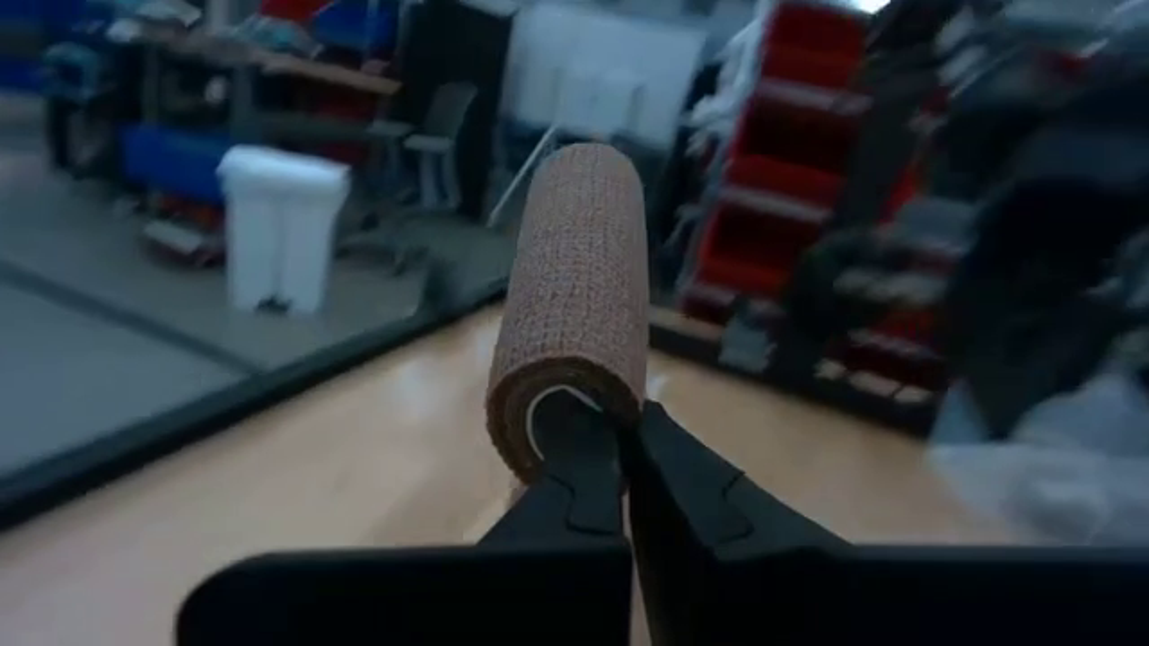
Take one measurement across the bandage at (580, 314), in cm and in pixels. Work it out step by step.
Real size ≈ 2.9 cm
Edge pixels: (505, 310), (646, 319)
Apparent size = √((646 - 505)² + (319 - 310)²) = 141 px
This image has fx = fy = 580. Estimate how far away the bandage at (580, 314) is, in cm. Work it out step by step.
Depth = focal length × real size / apparent size = 580 × 2.9 / 141 = 11.9 cm
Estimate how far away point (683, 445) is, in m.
0.084
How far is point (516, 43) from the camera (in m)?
5.106
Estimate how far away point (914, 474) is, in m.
0.537
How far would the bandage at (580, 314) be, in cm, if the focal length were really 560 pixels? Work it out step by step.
Depth = focal length × real size / apparent size = 560 × 2.9 / 141 = 11.5 cm
